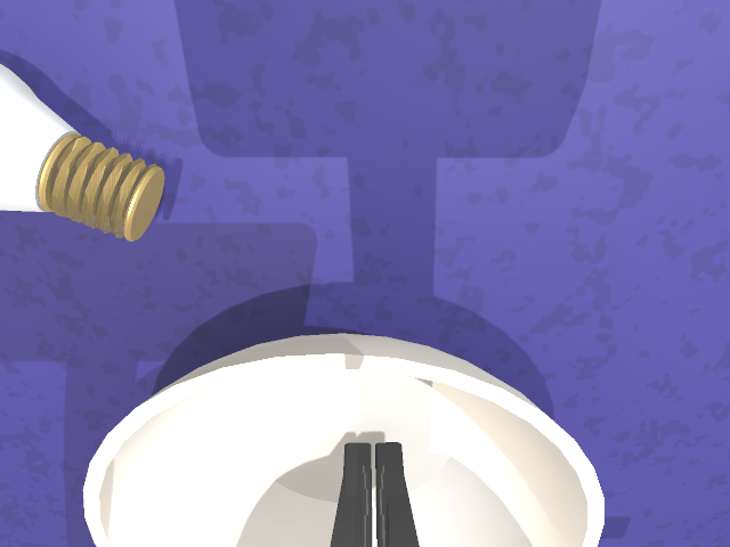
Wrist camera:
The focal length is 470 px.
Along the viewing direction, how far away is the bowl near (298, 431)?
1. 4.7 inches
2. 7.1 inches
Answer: 1.
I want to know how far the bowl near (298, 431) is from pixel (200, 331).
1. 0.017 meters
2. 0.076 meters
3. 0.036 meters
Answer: 3.
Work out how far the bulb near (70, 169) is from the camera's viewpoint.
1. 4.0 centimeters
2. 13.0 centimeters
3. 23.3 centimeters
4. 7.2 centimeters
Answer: 4.
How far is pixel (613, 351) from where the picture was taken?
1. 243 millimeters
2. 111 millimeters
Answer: 2.
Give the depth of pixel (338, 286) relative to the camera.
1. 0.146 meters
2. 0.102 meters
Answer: 2.
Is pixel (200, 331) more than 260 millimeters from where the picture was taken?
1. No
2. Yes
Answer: 1.
